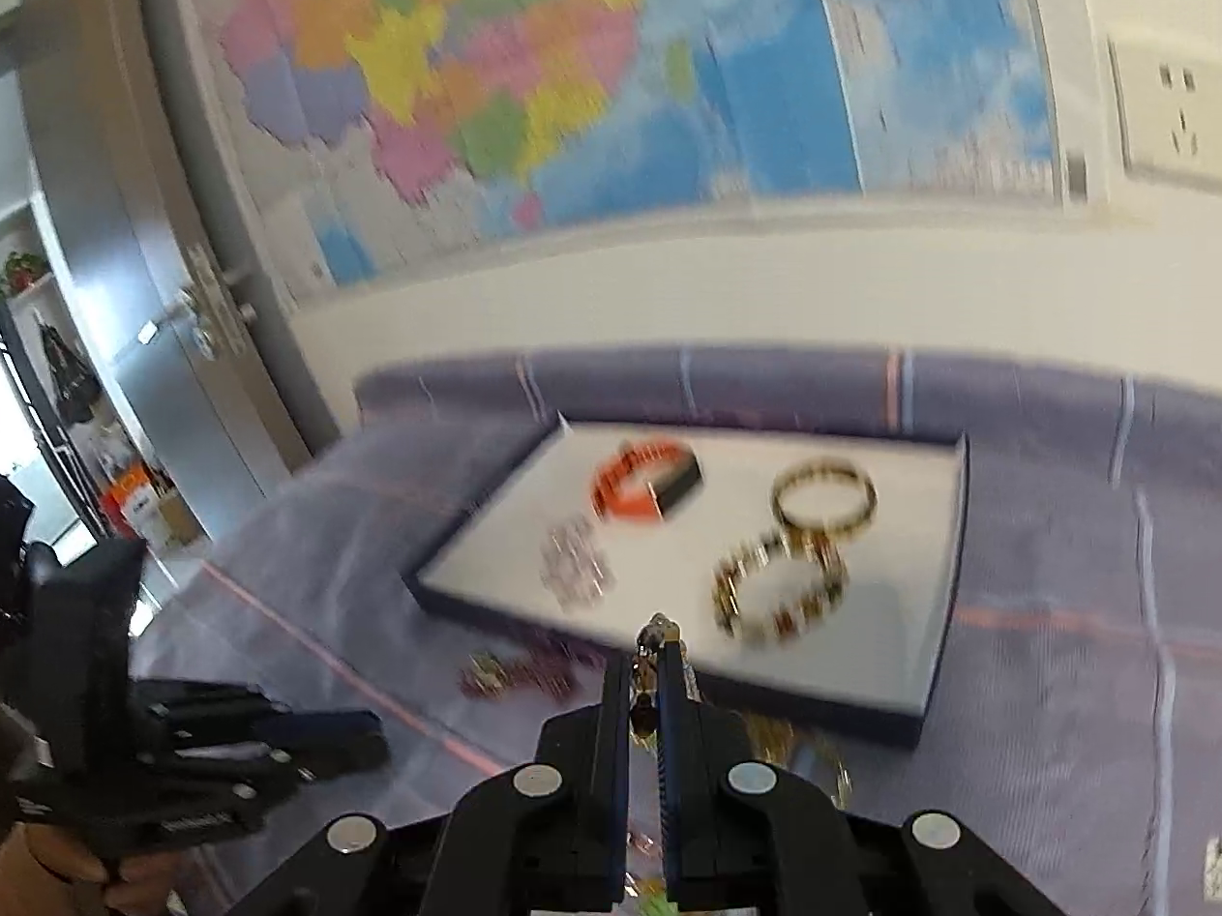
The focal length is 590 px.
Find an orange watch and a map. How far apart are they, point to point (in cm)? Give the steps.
Orange watch: pixel (669, 472), depth ≈ 36.3 cm
Map: pixel (501, 44), depth ≈ 35.0 cm
Offset in the image plane ≈ 37.1 cm
Depth offset = 36.3 − 35.0 = 1.3 cm
Straight-line distance = √(offset in the image plane² + depth offset²) = √(37.1² + 1.3²) = 37.1 cm
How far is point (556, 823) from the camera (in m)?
0.072
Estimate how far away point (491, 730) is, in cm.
27.4
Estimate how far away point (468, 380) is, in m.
0.592
